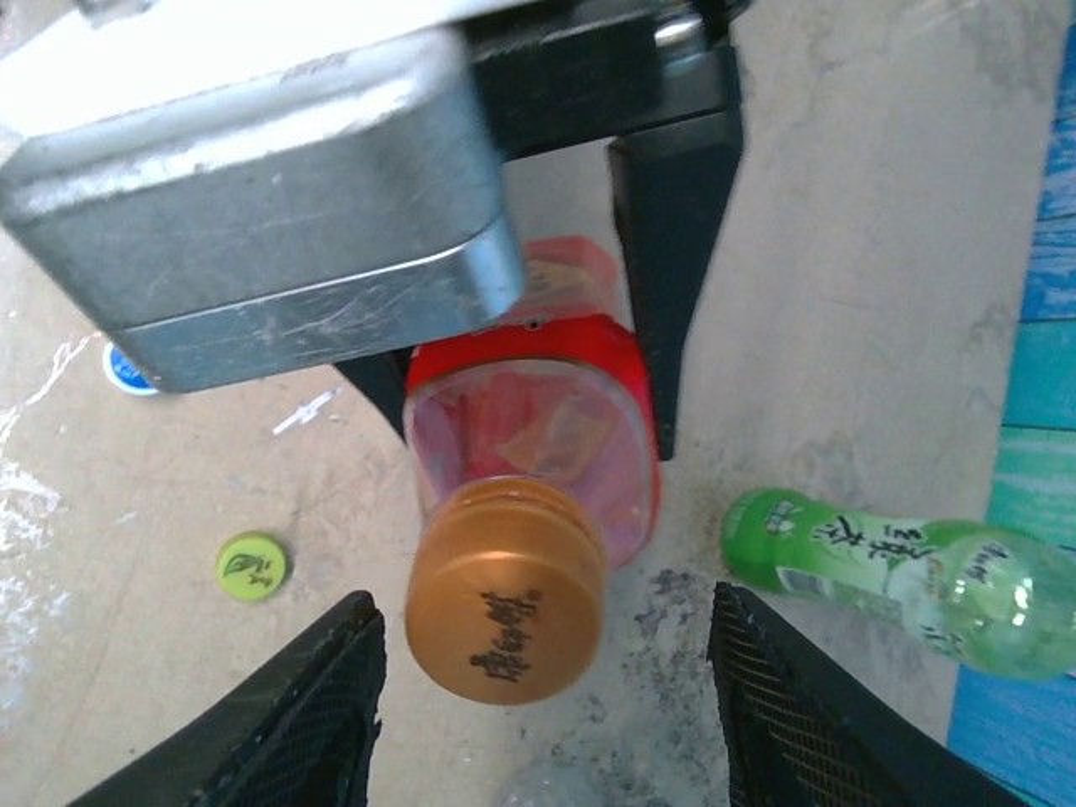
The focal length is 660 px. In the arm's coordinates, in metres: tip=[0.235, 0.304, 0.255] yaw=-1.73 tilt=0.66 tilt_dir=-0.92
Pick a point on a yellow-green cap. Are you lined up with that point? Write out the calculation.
Yellow-green cap: pixel (253, 562)
Where the gripper would land if it went straight down: (548, 624)
Offset right in the picture ≈ -0.026 m
Offset up in the picture ≈ -0.045 m (measured in the arm's xy plane; from this camera angle, the point appears above the landing spot)
Picture right, in the arm's axes = (cos(yaw), sin(yaw)) = (cos(-1.73), sin(-1.73)) = (-0.159, -0.987)
Picture up, in the arm's axes = (-sin(yaw), cos(yaw)) = (0.987, -0.159)
Move = offset right × picture right + offset up × picture up = -0.026 × (-0.159, -0.987) + (-0.045) × (0.987, -0.159) = (-0.040, 0.033) m
Target = tip + move = (0.235, 0.304) + (-0.040, 0.033) = (0.195, 0.337) m
Distance to move = √((-0.040)² + 0.033²) = 0.052 m
Lined up (within 0.02 m)? 0.052 ≥ 0.02, so no
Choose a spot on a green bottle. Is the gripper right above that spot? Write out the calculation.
Green bottle: pixel (984, 592)
Where the gripper would land if it went straight down: (548, 624)
Offset right in the picture ≈ 0.252 m
Offset up in the picture ≈ -0.057 m (measured in the arm's xy plane; from this camera angle, the point appears above the landing spot)
Picture right, in the arm's axes = (cos(yaw), sin(yaw)) = (cos(-1.73), sin(-1.73)) = (-0.159, -0.987)
Picture up, in the arm's axes = (-sin(yaw), cos(yaw)) = (0.987, -0.159)
Move = offset right × picture right + offset up × picture up = 0.252 × (-0.159, -0.987) + (-0.057) × (0.987, -0.159) = (-0.096, -0.240) m
Target = tip + move = (0.235, 0.304) + (-0.096, -0.240) = (0.139, 0.064) m
Distance to move = √((-0.096)² + (-0.240)²) = 0.258 m
Lined up (within 0.02 m)? 0.258 ≥ 0.02, so no
